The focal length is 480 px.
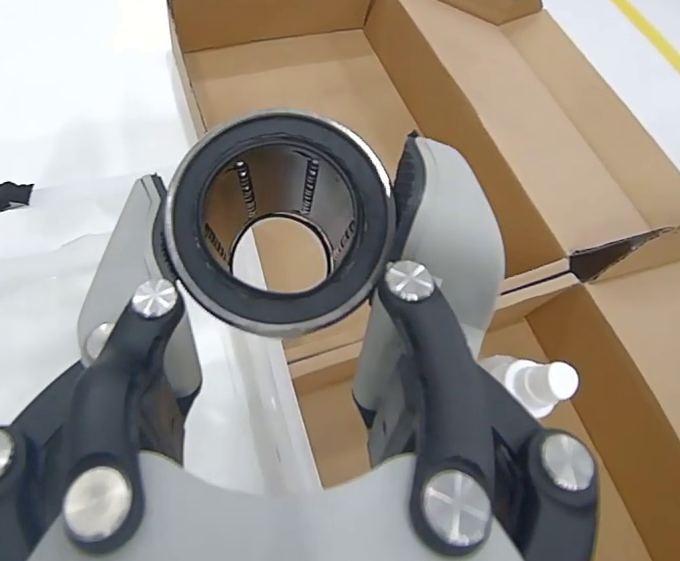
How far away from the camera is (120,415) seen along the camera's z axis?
0.071 metres

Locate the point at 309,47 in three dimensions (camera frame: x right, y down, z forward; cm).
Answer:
(-3.3, -23.2, 45.0)

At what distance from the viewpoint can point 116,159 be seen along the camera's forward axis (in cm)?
37.1

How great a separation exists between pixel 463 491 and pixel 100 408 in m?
0.051

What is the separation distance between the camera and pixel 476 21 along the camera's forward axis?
0.502 m

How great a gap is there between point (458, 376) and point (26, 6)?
54.7 centimetres

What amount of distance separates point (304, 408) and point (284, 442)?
0.289ft

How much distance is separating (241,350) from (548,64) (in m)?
0.466

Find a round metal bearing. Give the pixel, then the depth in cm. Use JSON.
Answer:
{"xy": [274, 312], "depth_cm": 10.6}

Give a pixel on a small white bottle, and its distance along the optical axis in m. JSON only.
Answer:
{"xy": [543, 380], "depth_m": 0.226}

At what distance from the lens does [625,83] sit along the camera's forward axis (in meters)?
1.553

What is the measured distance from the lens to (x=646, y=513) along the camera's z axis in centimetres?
34.1

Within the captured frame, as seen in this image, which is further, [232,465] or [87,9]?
[87,9]

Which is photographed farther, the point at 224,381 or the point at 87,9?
the point at 87,9

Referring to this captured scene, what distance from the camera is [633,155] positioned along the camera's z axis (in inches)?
19.42

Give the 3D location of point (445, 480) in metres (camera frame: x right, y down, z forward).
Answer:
(0.013, 0.025, 0.066)

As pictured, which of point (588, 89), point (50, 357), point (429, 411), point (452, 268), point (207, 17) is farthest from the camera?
point (588, 89)

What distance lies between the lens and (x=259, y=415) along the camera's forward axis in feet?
1.050

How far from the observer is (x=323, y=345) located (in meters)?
0.285
